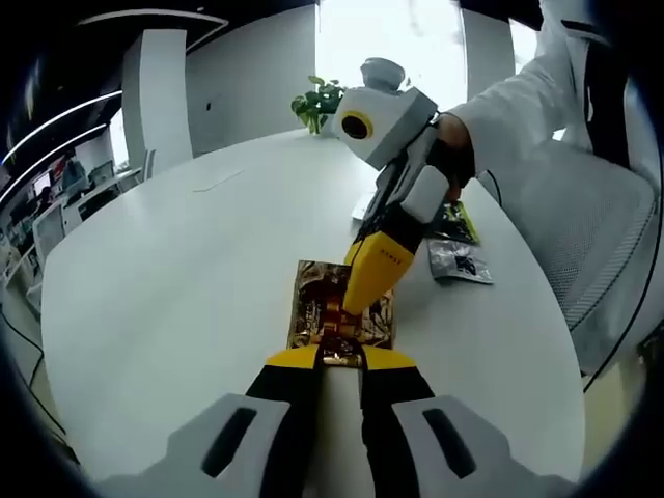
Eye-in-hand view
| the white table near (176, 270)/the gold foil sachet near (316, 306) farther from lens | the white table |
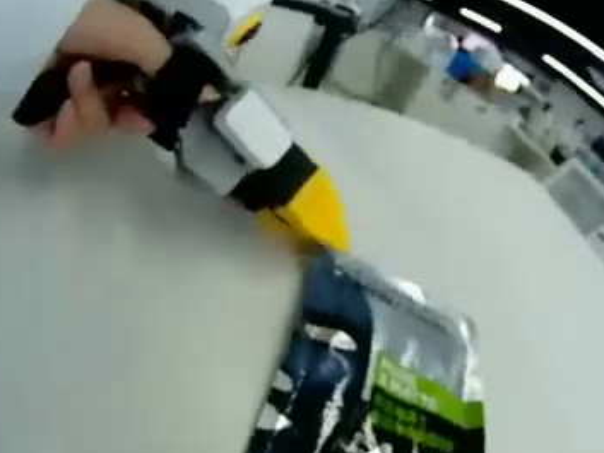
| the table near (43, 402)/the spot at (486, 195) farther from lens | the spot at (486, 195) |
